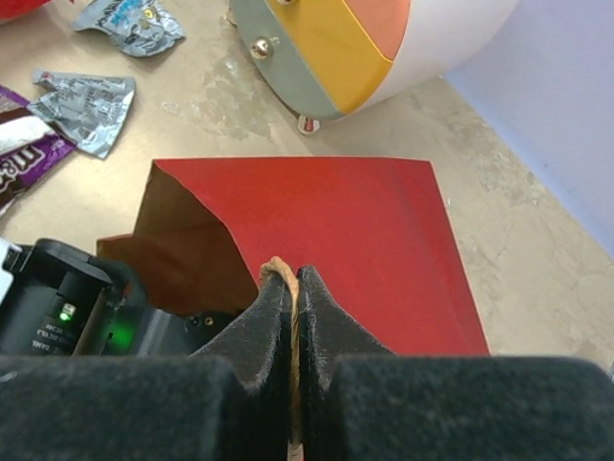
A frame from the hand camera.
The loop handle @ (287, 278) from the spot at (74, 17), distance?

47 cm.

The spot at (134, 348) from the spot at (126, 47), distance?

37 cm.

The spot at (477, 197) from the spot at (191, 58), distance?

38 cm.

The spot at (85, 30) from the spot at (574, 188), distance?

62 cm.

